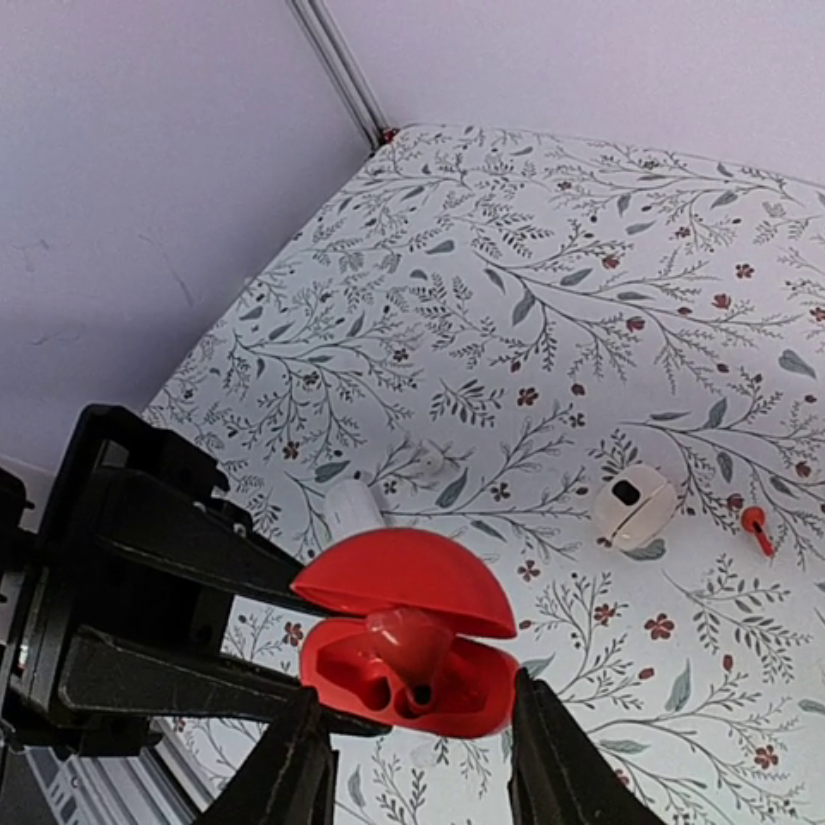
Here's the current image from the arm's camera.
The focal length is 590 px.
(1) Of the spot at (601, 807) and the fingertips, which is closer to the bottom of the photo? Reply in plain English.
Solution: The spot at (601, 807) is closer to the bottom edge than the fingertips.
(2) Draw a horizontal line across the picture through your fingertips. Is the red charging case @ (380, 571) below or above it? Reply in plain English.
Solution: The red charging case @ (380, 571) appears above the fingertips in the picture.
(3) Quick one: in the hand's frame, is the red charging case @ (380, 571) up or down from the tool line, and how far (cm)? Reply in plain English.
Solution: In the end effector frame, the vertical misalignment between the approach axis and the red charging case @ (380, 571) is 1.3 cm up.
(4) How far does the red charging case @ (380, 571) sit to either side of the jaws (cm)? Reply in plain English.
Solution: With respect to the gripper tips, the lateral displacement of the red charging case @ (380, 571) is 0.7 cm to the left.
